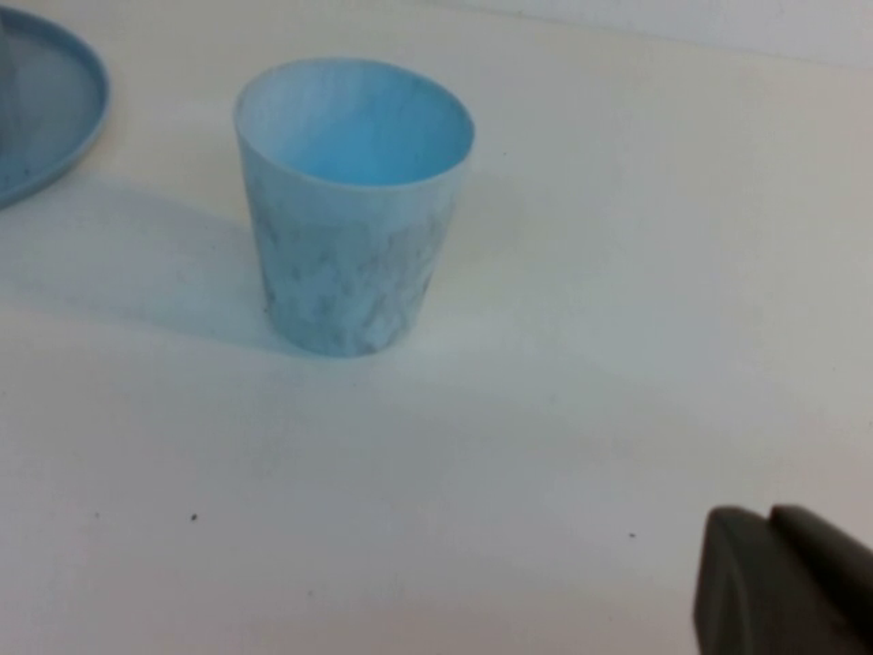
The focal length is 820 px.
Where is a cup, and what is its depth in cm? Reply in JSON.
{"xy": [349, 205], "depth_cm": 25.9}
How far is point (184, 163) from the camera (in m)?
0.387
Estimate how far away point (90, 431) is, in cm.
27.9
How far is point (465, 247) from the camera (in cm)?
37.7
